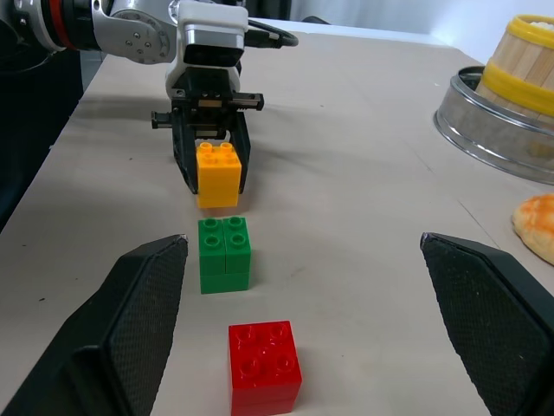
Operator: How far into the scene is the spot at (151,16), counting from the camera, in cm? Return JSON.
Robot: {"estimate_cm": 29.4}
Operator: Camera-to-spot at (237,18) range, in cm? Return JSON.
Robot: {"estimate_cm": 23.3}
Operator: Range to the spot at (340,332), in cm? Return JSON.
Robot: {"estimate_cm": 20.8}
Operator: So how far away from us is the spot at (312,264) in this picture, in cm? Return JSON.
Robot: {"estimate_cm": 24.8}
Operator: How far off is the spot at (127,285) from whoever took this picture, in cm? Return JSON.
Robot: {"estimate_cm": 6.8}
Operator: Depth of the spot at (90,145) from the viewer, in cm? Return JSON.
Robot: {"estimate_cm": 32.6}
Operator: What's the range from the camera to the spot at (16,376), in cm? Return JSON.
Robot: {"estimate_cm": 16.7}
